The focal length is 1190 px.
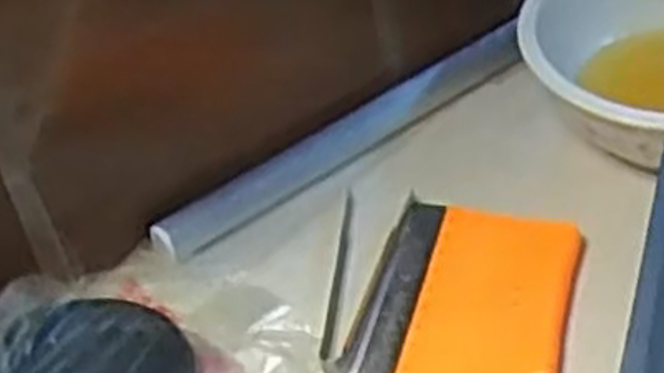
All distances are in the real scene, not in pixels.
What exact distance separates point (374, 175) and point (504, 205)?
11.0 centimetres

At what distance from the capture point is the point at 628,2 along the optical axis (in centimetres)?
95.0

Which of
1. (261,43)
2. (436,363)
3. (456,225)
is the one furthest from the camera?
(261,43)

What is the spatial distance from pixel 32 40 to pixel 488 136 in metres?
0.347

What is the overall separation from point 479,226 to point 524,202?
0.139ft

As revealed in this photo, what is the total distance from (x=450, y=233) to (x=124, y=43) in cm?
26.6

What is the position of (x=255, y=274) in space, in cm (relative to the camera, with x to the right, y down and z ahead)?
(-5.4, 6.3, 85.5)

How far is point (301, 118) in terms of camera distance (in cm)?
102.1

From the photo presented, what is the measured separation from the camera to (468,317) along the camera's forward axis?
786mm

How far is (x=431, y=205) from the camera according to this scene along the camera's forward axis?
88.6cm

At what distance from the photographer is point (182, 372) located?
773 mm

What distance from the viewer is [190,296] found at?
2.782 feet

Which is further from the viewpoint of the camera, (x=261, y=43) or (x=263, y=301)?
(x=261, y=43)

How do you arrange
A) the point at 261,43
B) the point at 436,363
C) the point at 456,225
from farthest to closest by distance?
the point at 261,43
the point at 456,225
the point at 436,363

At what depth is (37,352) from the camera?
2.588 feet

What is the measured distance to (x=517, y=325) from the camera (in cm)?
77.0

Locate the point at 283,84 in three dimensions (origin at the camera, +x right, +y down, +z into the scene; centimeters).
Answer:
(-3.9, -8.3, 99.7)

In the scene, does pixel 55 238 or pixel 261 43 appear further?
pixel 261 43

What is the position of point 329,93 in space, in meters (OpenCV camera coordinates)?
(-0.001, -0.080, 1.029)

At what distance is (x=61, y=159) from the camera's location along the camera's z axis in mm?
849

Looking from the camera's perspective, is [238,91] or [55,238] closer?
[55,238]

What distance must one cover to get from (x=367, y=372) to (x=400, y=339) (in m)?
0.034

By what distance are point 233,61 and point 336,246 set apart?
0.186 metres
